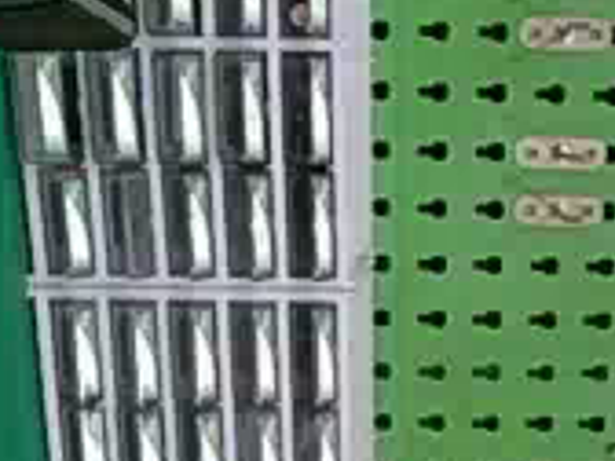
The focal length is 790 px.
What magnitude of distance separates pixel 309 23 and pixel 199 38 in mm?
78

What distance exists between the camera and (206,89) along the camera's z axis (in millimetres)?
604

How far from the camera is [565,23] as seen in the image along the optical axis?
698 mm

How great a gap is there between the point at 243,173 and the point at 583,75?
32.6 centimetres

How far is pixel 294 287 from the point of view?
608 millimetres

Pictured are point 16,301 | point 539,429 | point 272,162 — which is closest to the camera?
point 272,162

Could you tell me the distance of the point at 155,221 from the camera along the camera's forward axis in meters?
0.62

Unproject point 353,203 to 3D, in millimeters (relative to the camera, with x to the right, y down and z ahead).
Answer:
(39, -22, 652)

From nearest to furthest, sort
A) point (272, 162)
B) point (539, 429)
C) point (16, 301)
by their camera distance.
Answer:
point (272, 162) < point (16, 301) < point (539, 429)

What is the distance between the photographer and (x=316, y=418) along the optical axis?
62.0 cm

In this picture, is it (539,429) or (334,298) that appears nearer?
(334,298)

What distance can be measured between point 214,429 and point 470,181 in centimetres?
31.9

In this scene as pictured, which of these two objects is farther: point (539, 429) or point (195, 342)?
point (539, 429)

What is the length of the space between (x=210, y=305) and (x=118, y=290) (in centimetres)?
6.7

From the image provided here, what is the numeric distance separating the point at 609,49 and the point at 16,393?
1.853ft

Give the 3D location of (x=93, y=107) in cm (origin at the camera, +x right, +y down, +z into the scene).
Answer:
(-14.5, -8.5, 61.2)

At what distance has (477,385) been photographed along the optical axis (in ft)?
2.50

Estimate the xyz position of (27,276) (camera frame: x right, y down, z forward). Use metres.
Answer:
(-0.203, 0.036, 0.652)

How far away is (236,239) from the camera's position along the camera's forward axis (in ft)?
2.03

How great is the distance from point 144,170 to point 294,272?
0.13 meters

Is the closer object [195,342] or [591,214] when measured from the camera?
[195,342]

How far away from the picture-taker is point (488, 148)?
0.74 meters

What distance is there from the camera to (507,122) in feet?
2.37
